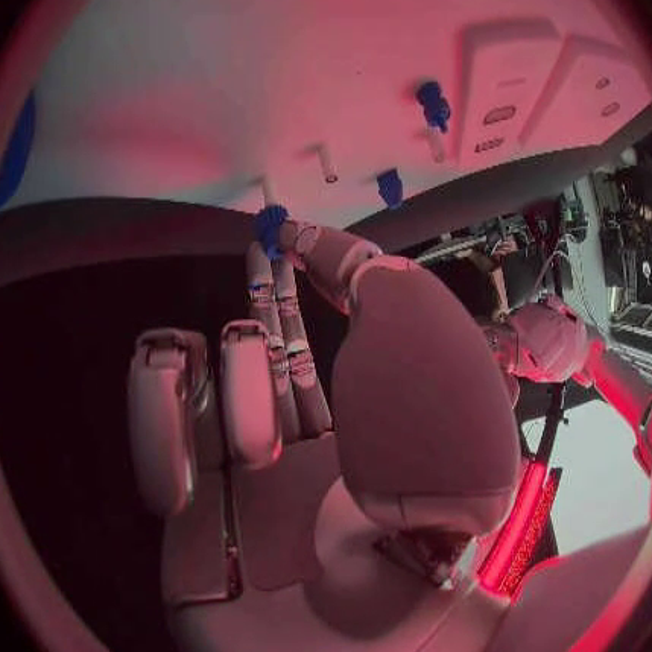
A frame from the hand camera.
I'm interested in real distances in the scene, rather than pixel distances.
Going straight from point column 228, row 161 to point column 284, row 192 covers 0.057 m.
From the viewpoint of this photo, point column 224, row 145 is 0.080 m away.
The actual distance between point column 280, row 167 and point column 224, row 145 is close to 0.041 m.
Relative to the camera, point column 280, row 167 sits at a depth of 0.114 m.
The distance between the lens and point column 284, row 192 is 0.143 m.
Point column 312, row 167 and point column 401, row 96 differ in depth, and the closer of them is point column 401, row 96.
Point column 228, row 161 appears at a camera distance of 0.092 m.
Point column 477, row 131 sits 0.091 m from the camera.
